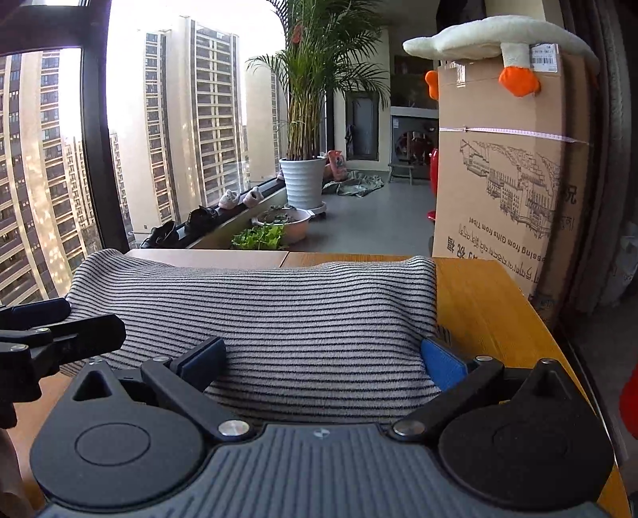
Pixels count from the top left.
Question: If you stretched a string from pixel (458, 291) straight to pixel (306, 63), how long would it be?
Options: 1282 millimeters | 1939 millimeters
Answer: 1939 millimeters

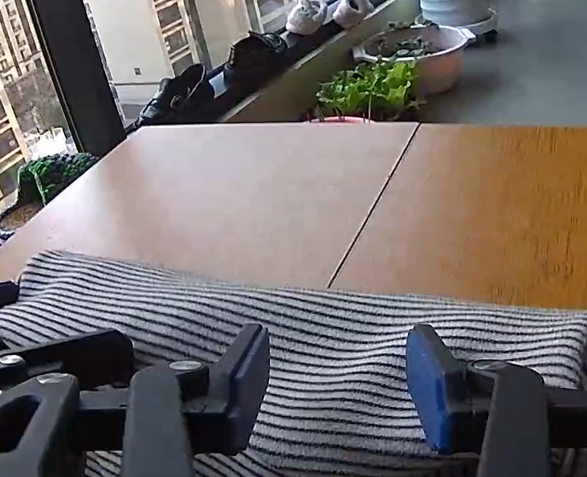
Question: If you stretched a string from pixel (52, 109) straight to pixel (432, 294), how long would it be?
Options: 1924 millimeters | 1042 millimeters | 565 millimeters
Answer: 1042 millimeters

